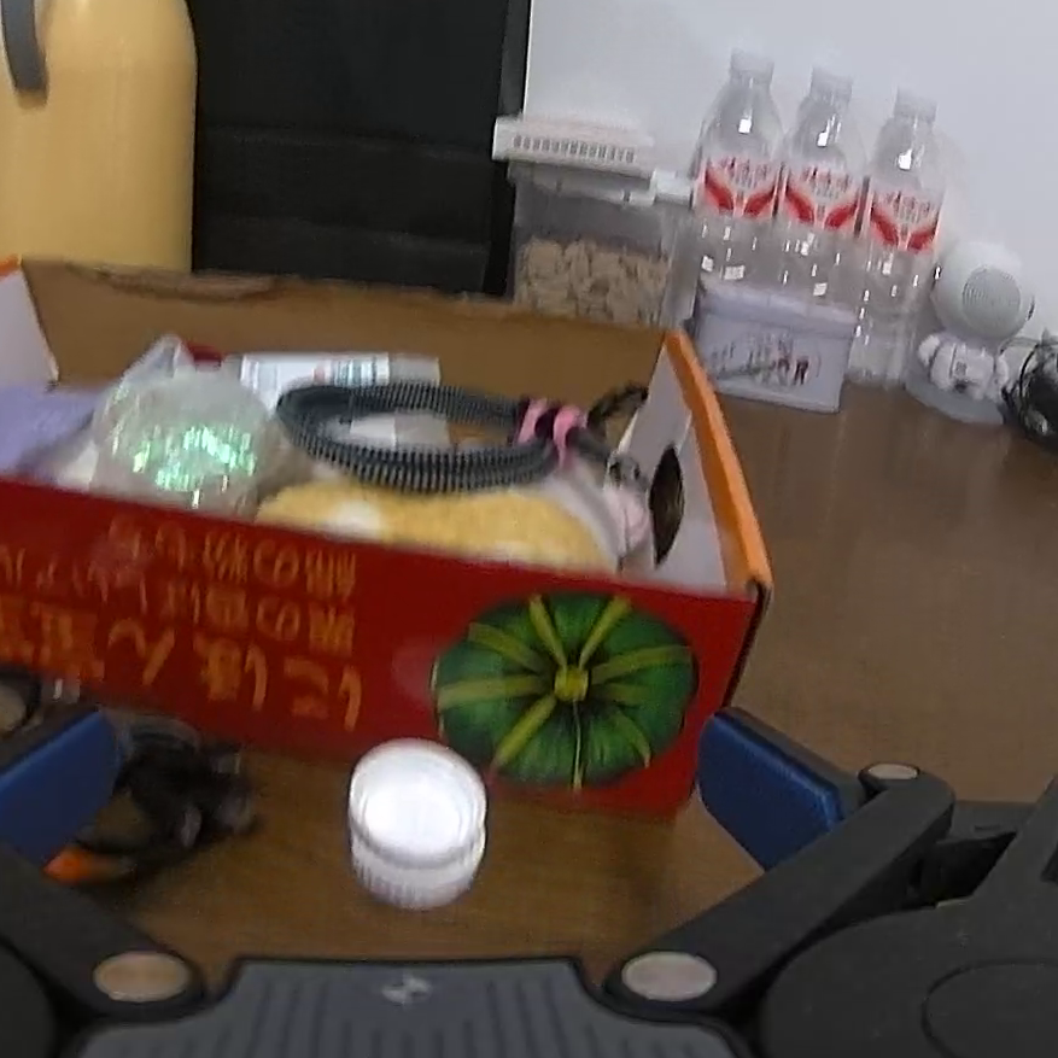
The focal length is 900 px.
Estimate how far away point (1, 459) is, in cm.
26.4
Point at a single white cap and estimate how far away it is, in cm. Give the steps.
Pixel: (415, 823)
Edges: (348, 825), (485, 825)
Apparent size = 485 − 348 = 137 px
Physical size ≈ 3.0 cm
Distance from the camera = focal length × physical size / apparent size = 900 × 3.0 / 137 = 19.7 cm
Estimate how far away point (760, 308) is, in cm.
52.6
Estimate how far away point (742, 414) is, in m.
0.516
